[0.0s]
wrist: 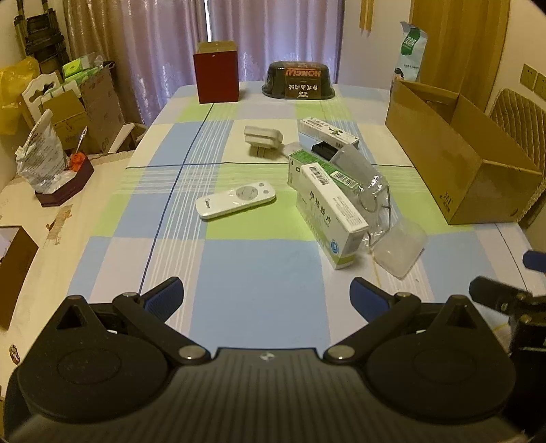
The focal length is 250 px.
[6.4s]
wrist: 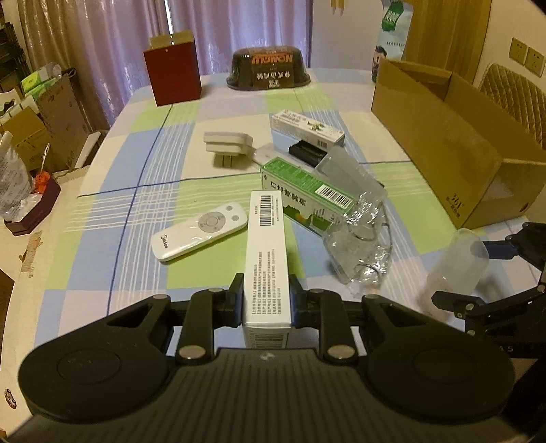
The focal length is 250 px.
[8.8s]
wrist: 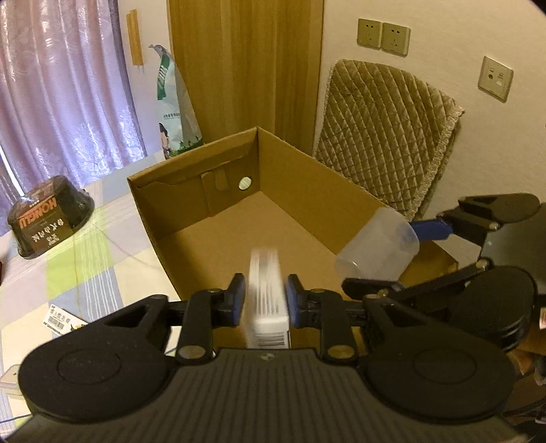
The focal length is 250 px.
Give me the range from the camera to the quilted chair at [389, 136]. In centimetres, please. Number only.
61.2
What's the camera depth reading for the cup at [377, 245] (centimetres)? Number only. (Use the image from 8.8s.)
18.0
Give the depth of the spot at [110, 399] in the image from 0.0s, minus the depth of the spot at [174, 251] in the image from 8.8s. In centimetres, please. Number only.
-32.8
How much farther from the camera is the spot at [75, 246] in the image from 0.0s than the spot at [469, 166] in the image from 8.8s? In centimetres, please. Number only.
12.7
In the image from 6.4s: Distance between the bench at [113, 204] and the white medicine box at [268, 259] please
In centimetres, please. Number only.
29.9
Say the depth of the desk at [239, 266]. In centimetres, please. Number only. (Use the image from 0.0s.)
30.1
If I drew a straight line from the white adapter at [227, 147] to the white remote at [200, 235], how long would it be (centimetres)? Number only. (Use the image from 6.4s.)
13.6
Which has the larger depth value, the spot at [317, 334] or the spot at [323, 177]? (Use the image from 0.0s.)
spot at [323, 177]
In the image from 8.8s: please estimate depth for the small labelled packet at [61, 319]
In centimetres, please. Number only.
24.5
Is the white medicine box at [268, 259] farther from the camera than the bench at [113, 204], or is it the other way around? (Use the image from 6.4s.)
bench
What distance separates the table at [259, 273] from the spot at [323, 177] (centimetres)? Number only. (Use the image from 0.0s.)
13.8
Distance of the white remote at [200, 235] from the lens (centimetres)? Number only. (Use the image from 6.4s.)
27.6
